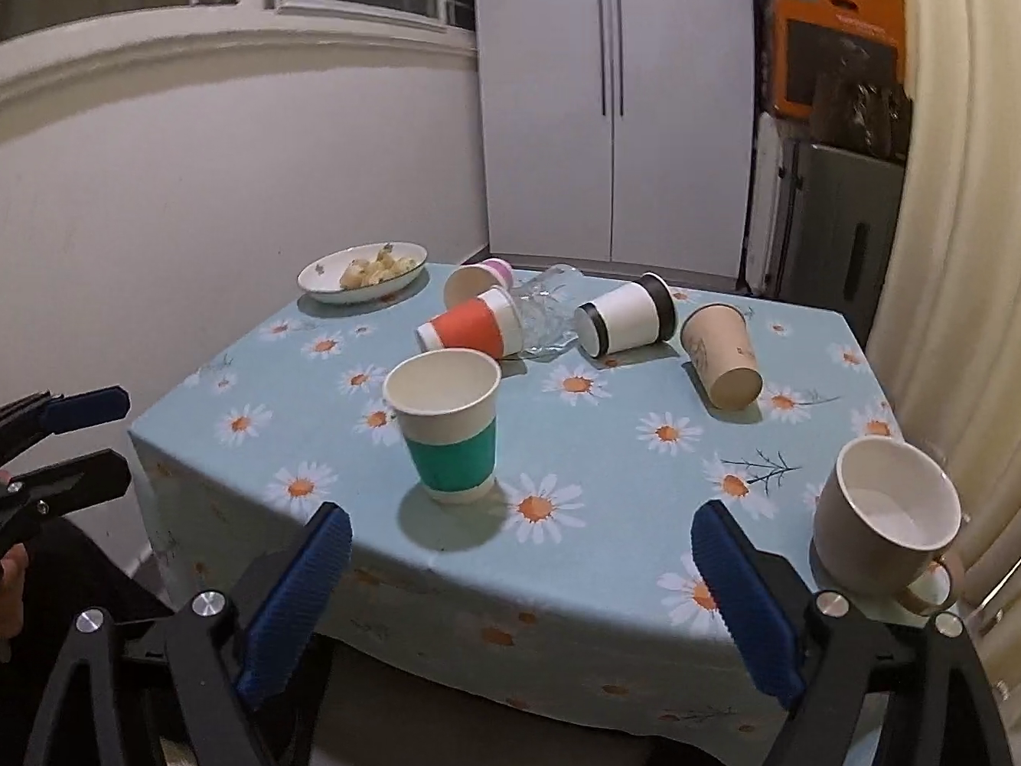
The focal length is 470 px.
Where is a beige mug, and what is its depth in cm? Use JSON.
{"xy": [887, 519], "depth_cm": 25.0}
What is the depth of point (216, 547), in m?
0.410
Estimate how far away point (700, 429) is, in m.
0.378
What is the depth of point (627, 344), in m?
0.469
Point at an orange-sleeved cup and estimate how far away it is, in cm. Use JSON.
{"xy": [487, 327], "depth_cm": 43.8}
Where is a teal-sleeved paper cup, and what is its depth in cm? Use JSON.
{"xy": [445, 392], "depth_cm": 32.2}
